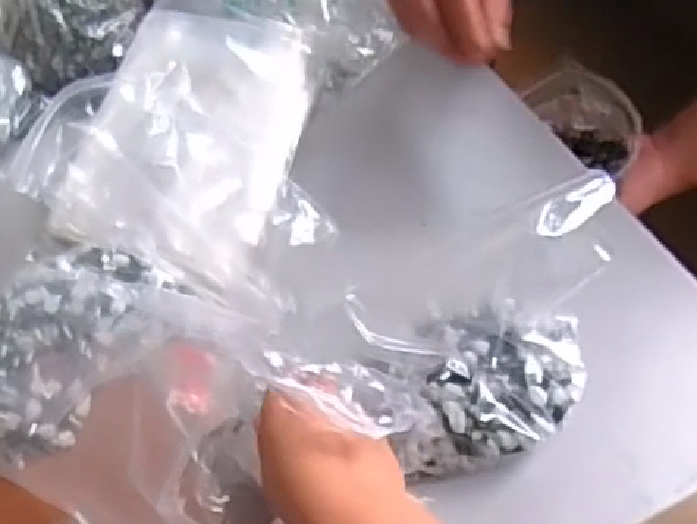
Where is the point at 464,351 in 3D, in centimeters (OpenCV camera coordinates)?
(7.5, 5.9, 59.1)

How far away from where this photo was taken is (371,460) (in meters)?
0.473

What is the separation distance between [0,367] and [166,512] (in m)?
0.182

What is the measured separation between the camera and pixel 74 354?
594 mm

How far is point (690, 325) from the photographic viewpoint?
657 mm

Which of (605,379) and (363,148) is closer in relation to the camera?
(605,379)

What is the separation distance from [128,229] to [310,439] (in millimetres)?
266

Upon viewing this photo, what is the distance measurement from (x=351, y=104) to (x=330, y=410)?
0.369m

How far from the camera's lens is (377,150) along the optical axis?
737mm

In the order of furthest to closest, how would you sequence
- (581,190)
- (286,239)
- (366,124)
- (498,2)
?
(366,124) → (498,2) → (286,239) → (581,190)

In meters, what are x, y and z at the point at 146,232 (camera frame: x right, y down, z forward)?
(-0.159, -0.023, 0.672)

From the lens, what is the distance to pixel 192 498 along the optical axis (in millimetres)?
531

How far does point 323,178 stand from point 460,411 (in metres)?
0.240

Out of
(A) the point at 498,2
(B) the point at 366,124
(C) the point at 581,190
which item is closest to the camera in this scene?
(C) the point at 581,190

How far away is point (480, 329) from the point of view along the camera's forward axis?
0.601 meters

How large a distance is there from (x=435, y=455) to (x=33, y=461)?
0.260 meters

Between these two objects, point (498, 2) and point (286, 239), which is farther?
point (498, 2)

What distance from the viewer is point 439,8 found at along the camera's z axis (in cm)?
65.1

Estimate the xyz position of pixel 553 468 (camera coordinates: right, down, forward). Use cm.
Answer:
(13.5, 13.8, 60.5)

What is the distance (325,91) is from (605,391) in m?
0.347

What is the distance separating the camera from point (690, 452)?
2.019 ft

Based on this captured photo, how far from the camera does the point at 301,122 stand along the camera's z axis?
0.713 meters

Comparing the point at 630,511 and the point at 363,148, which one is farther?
the point at 363,148
